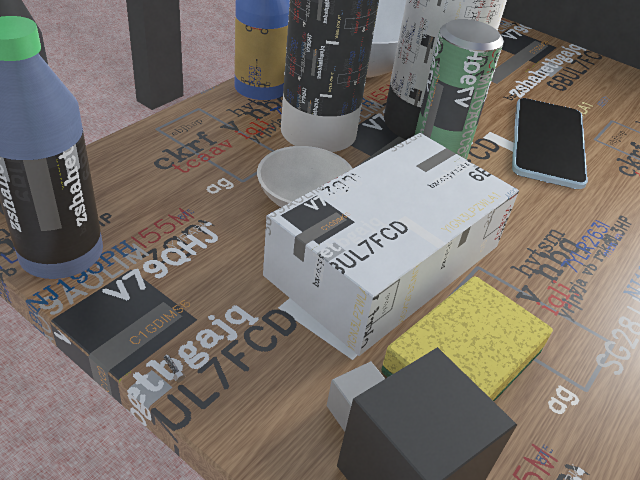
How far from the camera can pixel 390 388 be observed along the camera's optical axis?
1.097 feet

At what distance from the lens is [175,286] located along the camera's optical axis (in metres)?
0.47

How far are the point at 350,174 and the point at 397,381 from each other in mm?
195

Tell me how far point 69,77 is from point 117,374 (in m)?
2.29

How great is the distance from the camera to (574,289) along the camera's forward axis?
50.8 cm

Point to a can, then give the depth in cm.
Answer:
[459,83], 53.2 cm

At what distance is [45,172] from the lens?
0.40 metres

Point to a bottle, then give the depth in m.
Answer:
(43, 161), 0.394 m

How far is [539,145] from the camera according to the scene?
645mm

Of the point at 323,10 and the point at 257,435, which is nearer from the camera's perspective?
the point at 257,435

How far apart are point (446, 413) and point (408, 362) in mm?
80

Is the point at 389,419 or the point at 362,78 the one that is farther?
the point at 362,78

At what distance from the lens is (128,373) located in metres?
0.41

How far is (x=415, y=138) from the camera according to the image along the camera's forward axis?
0.53 meters

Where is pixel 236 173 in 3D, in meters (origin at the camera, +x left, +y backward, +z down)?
(0.075, -0.573, -0.060)

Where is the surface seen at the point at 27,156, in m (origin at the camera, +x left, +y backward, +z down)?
(0.178, -0.388, -0.051)

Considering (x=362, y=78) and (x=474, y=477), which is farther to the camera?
(x=362, y=78)

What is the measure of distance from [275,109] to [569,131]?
309 mm

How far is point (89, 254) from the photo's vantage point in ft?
1.53
